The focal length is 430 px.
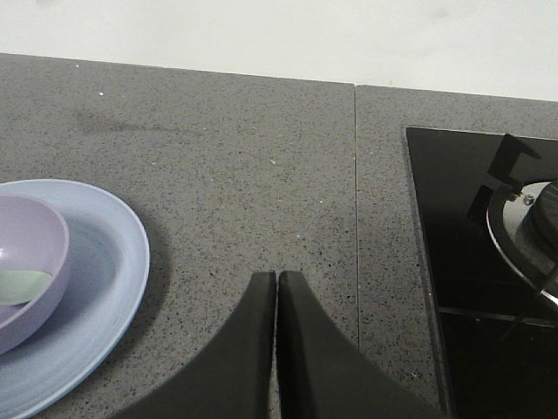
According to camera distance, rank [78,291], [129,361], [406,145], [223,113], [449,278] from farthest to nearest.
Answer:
[223,113], [406,145], [449,278], [78,291], [129,361]

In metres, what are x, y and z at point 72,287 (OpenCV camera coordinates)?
(-0.161, 0.069, 0.339)

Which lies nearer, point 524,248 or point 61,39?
point 524,248

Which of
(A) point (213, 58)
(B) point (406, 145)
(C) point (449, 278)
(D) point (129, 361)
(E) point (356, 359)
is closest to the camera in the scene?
(E) point (356, 359)

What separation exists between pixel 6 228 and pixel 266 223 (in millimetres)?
220

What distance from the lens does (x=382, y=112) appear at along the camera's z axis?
22.06 inches

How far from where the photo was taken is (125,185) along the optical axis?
440mm

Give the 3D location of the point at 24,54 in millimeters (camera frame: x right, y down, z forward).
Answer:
(-386, -220, 658)

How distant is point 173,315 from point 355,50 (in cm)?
43.1

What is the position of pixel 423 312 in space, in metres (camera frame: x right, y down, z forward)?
(0.113, 0.090, 0.341)

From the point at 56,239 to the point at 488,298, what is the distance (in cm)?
34.8

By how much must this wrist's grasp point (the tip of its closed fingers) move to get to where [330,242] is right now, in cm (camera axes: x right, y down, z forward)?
(4.6, 0.9, 27.0)

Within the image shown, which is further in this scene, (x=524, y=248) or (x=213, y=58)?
(x=213, y=58)

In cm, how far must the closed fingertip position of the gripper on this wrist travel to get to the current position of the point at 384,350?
22.2

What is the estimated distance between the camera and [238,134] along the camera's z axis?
0.513 meters

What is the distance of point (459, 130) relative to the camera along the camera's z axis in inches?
21.08

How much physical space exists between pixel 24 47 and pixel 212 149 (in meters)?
0.380

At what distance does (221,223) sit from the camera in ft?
1.327

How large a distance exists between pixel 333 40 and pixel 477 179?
0.874 ft

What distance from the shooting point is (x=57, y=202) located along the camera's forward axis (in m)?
0.392

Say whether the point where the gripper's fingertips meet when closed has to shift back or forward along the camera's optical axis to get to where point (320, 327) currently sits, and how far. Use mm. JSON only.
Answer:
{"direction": "back", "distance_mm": 34}

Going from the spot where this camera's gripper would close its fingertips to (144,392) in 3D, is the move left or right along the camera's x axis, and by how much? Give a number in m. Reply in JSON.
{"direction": "left", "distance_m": 0.088}

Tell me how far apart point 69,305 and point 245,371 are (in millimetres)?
303

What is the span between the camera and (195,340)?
0.314 meters

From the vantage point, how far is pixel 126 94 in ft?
1.890

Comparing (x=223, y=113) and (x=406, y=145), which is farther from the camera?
(x=223, y=113)

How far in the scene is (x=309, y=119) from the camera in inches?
21.40
